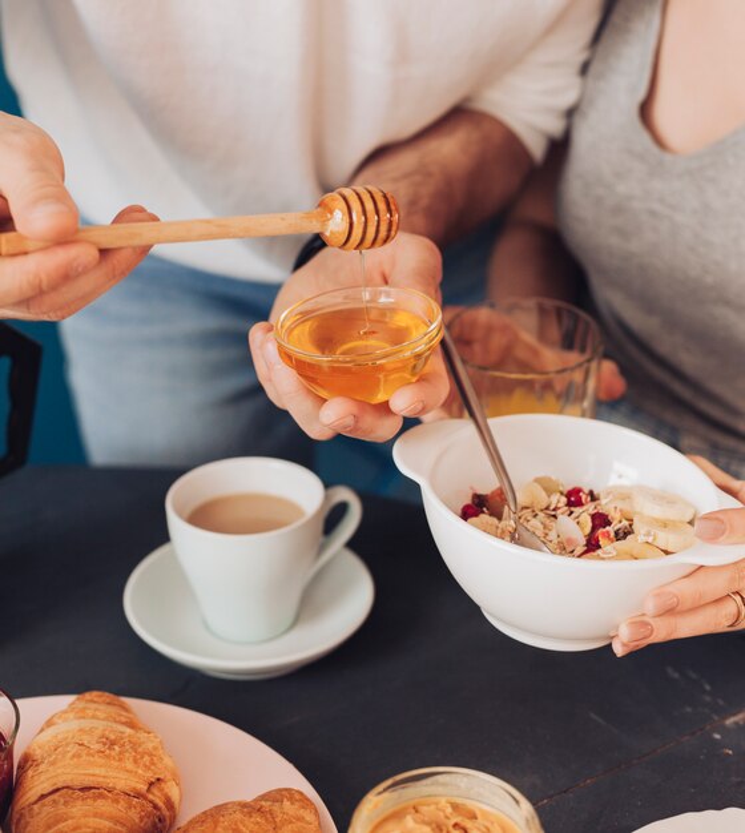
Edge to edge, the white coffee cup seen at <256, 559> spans 10 cm.
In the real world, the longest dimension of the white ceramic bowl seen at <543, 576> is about 18 cm.
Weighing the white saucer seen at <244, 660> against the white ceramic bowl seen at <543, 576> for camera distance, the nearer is the white ceramic bowl.
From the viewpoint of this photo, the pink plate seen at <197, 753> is 76 cm away.
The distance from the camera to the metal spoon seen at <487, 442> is 81 cm.
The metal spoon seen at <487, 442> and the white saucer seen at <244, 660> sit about 18 cm from each other.
